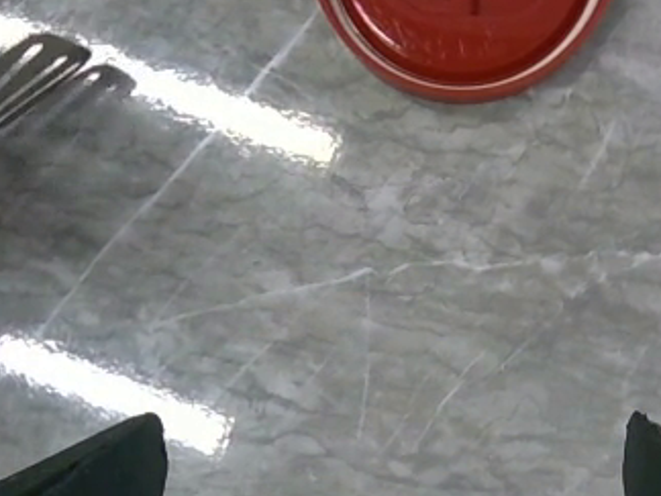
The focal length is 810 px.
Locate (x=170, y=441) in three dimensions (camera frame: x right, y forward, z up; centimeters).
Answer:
(-6.6, 33.4, -8.0)

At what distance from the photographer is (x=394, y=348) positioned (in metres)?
0.32

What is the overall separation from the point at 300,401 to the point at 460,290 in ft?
0.26

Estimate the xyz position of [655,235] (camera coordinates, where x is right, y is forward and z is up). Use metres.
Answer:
(0.128, 0.307, 0.005)

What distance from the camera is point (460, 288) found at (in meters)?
0.32

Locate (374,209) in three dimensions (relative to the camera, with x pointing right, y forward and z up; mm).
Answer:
(18, 325, 15)

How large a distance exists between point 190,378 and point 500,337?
0.13m

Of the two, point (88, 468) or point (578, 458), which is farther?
point (578, 458)

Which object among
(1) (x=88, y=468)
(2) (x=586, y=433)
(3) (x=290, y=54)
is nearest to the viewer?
(1) (x=88, y=468)

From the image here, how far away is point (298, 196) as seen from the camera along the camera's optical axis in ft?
1.08

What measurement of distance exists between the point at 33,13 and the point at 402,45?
0.500 feet

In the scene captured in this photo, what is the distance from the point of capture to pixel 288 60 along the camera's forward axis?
1.093 ft

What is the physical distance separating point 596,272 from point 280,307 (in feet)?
0.42

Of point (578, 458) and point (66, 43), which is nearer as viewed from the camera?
point (578, 458)

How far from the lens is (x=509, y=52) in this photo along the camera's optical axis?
1.021 ft

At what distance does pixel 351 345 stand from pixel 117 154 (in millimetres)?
124

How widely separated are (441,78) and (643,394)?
14.8 centimetres

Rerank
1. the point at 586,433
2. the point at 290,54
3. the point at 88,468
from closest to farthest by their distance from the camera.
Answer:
the point at 88,468, the point at 586,433, the point at 290,54

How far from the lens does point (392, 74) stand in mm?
317

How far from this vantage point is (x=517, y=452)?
31.1 cm

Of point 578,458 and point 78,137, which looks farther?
point 78,137

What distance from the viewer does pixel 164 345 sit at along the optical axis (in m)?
0.34

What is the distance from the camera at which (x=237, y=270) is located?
1.092 ft
